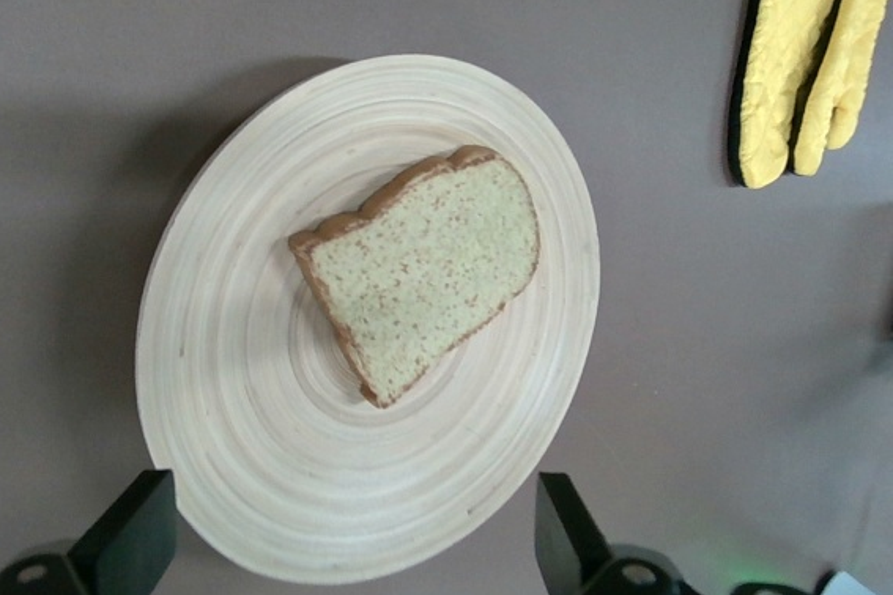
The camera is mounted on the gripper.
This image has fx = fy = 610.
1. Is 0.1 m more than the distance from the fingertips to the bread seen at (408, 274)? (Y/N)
N.
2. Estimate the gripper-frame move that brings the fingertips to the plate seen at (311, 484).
Left 0.038 m, down 0.073 m, forward 0.182 m.
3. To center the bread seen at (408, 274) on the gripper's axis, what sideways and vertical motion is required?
Right 0.018 m, up 0.048 m.
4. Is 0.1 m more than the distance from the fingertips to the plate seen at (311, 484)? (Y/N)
N.
